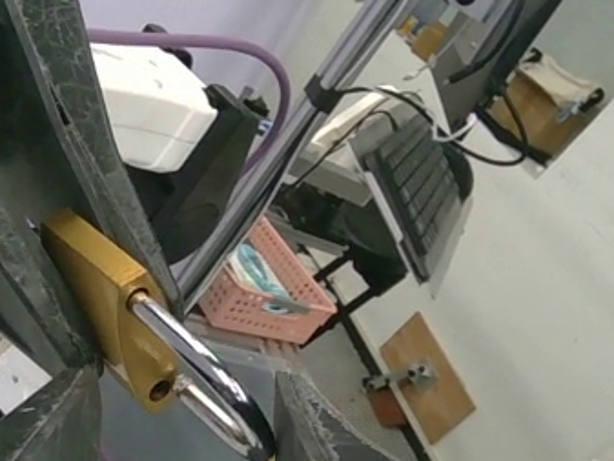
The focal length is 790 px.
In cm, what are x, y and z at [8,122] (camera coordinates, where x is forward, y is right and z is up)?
(17.3, -6.7, 2.4)

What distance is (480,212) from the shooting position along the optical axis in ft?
9.731

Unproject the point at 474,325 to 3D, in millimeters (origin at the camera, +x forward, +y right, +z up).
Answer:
(2833, 575, -336)

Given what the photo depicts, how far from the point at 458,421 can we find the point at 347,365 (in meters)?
0.543

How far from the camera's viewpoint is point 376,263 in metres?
2.013

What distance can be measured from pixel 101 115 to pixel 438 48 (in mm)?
772

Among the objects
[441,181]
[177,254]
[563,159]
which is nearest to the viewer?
[177,254]

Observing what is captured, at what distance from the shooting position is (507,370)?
2680mm

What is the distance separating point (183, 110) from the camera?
423 millimetres

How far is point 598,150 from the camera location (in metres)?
2.677

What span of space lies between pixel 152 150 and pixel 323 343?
280.0 centimetres

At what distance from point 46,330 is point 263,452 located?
0.169 ft

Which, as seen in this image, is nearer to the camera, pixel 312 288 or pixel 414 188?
pixel 414 188

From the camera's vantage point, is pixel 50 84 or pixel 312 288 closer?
pixel 50 84

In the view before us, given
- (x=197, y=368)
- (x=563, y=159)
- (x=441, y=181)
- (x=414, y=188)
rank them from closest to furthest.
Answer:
(x=197, y=368) → (x=414, y=188) → (x=441, y=181) → (x=563, y=159)

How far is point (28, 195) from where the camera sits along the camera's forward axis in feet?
0.576

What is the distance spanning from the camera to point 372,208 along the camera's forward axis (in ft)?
6.757

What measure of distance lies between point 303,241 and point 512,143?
1.553 m

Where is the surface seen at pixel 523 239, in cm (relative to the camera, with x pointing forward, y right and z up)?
(278.6, 72.2, -3.7)

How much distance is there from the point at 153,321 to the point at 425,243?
731 millimetres

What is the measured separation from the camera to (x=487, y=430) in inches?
104.88

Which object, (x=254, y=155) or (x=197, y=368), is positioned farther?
(x=254, y=155)

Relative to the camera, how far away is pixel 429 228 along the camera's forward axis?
894 mm
